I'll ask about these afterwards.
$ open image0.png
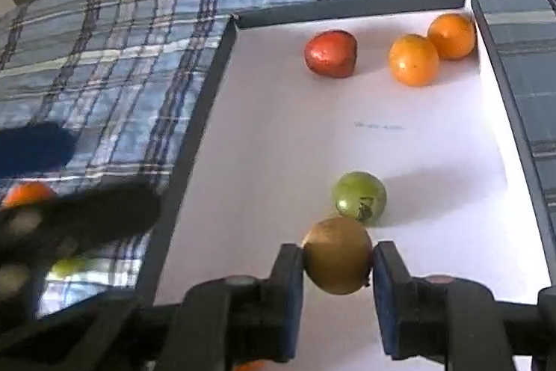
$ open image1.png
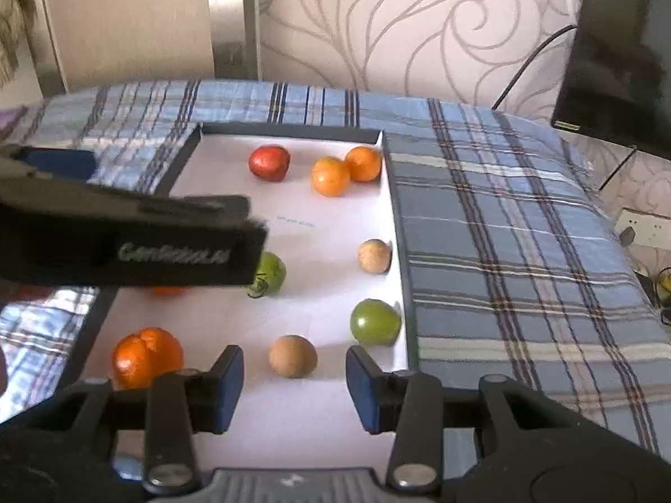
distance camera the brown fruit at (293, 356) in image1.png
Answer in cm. 21.5cm.
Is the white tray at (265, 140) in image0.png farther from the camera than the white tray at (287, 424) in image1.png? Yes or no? Yes.
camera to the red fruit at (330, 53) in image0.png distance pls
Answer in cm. 35.9cm.
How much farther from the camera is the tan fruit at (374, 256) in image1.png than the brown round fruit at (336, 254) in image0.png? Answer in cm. 14.4cm.
